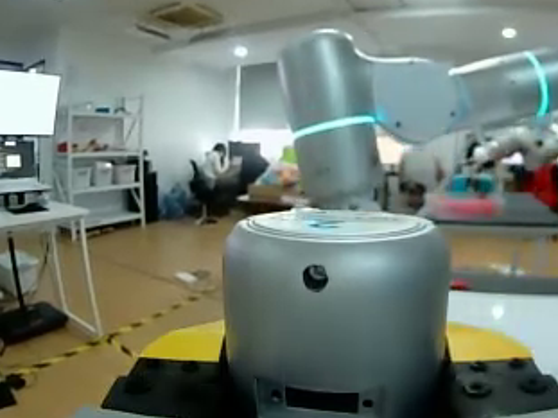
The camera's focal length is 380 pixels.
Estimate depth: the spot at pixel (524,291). Around 67 cm.
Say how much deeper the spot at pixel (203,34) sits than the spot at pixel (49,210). Roughly 295 cm farther from the camera.
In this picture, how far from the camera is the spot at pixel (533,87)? About 39 cm.
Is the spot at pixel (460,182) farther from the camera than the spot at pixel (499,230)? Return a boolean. True
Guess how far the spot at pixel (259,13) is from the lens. That's 398 cm.
